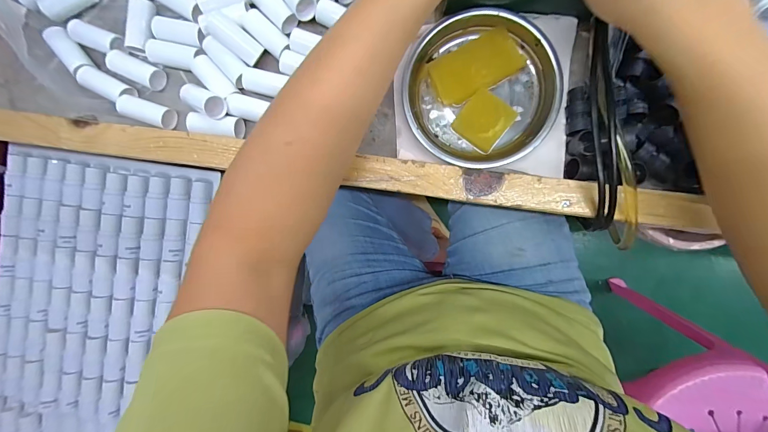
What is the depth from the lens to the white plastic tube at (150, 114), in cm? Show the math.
Edge pixels: (115, 101), (177, 122)
True span across the view ≈ 6.2 cm
Span in the image = sqrt((177 - 115)^2 + (122 - 101)^2) = 65 px
Focal length ≈ 330 px
Depth = focal length * true span / span in the image = 330 * 6.2 / 65 = 31.5 cm
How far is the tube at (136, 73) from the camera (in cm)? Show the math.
Edge pixels: (105, 55), (166, 84)
True span across the view ≈ 6.3 cm
Span in the image = sqrt((166 - 105)^2 + (84 - 55)^2) = 68 px
Depth = focal length * true span / span in the image = 330 * 6.3 / 68 = 30.6 cm
